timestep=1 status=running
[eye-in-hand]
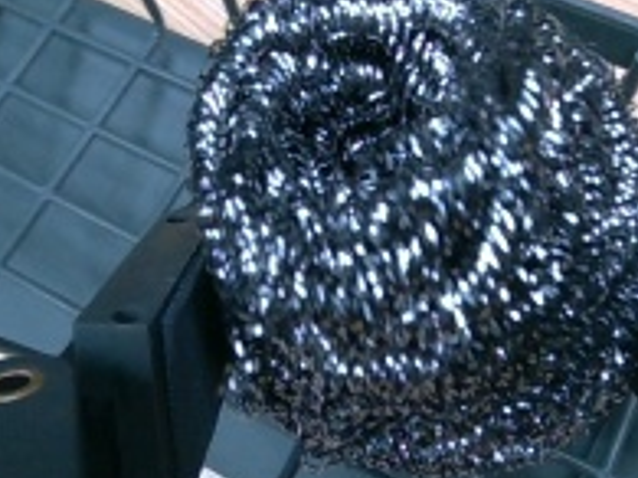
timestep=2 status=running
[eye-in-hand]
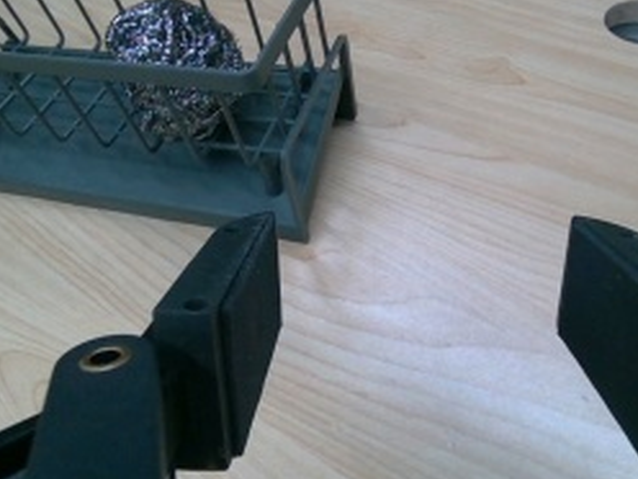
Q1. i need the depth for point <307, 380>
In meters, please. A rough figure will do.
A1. 0.24

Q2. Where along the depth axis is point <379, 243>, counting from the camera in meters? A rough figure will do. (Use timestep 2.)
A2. 0.28

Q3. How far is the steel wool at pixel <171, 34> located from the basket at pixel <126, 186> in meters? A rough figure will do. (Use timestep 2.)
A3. 0.10

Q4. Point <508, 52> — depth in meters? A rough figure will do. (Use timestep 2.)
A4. 0.34

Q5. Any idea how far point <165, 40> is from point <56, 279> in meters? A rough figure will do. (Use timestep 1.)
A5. 0.07

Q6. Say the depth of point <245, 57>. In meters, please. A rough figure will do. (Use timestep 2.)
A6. 0.39

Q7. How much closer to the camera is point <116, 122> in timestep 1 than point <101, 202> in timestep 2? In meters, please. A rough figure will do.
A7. 0.13

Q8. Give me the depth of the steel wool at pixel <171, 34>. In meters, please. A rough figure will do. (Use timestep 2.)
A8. 0.24

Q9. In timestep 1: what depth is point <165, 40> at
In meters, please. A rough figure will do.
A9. 0.19

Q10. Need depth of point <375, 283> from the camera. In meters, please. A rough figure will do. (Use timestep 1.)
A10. 0.07

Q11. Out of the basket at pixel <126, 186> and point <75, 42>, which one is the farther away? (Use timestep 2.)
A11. point <75, 42>

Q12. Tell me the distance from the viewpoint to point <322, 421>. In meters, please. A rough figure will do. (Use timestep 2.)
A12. 0.23

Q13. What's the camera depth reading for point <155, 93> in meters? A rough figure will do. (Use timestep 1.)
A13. 0.19

